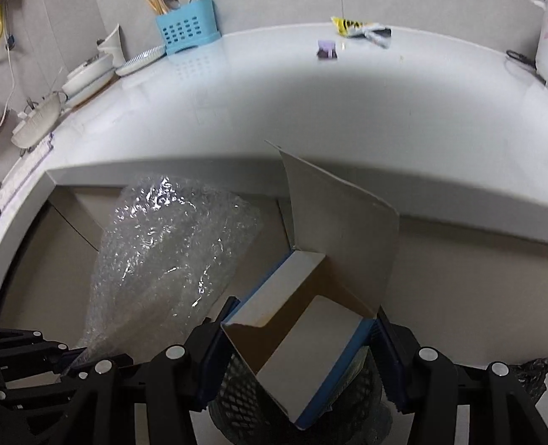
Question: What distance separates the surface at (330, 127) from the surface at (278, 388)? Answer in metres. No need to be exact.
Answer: About 0.16 m, straight-line.

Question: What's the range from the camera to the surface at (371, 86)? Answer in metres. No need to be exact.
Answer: About 0.21 m from the camera.

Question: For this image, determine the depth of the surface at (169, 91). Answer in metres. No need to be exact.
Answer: Roughly 0.32 m.

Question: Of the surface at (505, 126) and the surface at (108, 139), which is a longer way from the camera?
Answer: The surface at (108, 139) is deeper.

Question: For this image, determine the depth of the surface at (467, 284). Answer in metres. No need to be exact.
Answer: 0.22 m from the camera.

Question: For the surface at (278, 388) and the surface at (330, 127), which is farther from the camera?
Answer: The surface at (330, 127) is more distant.

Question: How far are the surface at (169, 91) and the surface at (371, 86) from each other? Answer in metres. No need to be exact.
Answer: I'd say 0.27 m.

